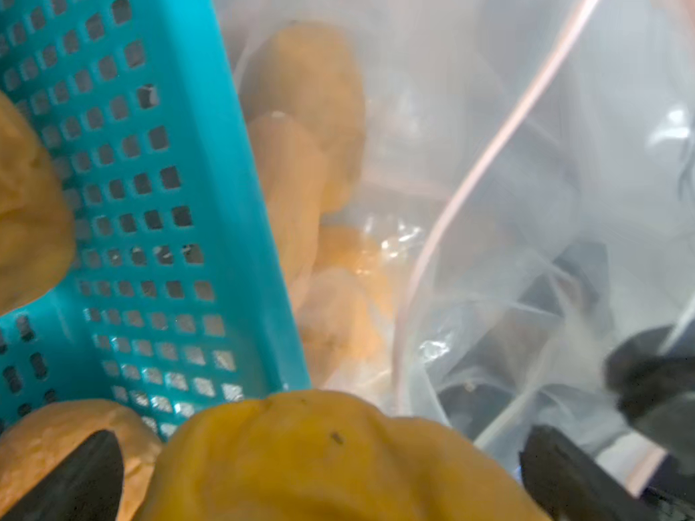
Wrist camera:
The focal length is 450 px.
Is a rightward sweep from the image centre the one that risks meeting the teal plastic basket located at (84, 21)?
Answer: no
Moving the teal plastic basket located at (84, 21) away from the photo's centre by pulling: which side is the puller on, left or right?
Answer: left
